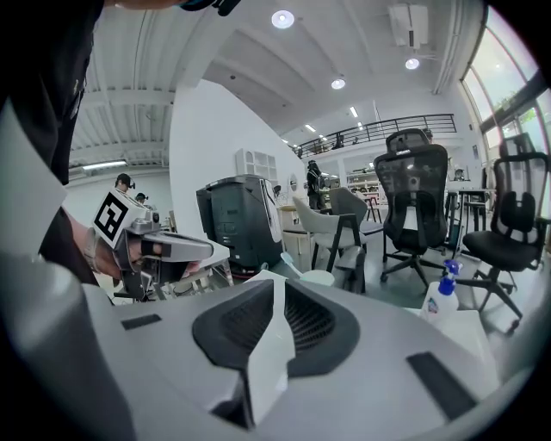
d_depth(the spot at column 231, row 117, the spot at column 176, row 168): 1.3 m
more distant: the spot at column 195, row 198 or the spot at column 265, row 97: The spot at column 265, row 97
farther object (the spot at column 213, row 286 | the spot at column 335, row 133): The spot at column 335, row 133
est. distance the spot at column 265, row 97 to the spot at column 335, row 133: 3.6 m
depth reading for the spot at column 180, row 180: 1.2 m
